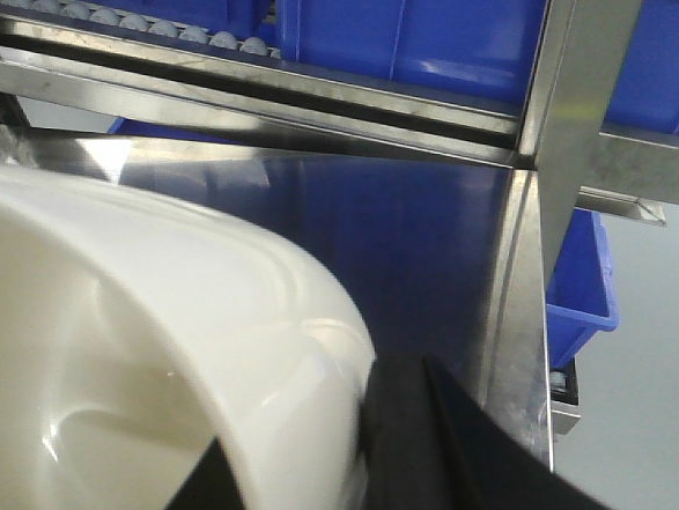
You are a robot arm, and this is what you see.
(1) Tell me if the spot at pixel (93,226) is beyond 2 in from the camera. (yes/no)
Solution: yes
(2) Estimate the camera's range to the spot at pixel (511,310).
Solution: 17.0 in
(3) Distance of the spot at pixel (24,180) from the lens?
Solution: 3.8 in
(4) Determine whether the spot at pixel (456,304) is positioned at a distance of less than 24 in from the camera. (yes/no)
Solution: yes
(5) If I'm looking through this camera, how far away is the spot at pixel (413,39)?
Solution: 22.4 in
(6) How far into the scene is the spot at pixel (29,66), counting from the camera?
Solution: 22.7 in
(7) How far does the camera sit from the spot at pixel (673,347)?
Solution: 55.1 in
